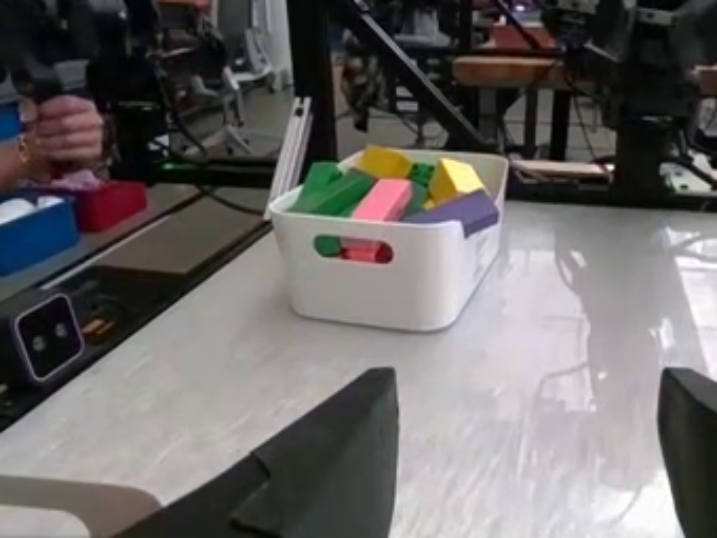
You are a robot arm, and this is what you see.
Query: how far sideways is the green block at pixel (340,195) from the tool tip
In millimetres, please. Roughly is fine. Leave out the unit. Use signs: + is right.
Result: -92
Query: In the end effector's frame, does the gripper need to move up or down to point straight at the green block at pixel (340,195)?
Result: down
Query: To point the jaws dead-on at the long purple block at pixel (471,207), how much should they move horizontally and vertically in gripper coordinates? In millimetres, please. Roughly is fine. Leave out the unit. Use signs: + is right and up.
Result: [2, -59]
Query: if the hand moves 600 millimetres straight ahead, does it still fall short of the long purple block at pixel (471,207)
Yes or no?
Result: No
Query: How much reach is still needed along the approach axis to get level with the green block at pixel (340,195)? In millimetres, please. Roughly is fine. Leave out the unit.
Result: 396
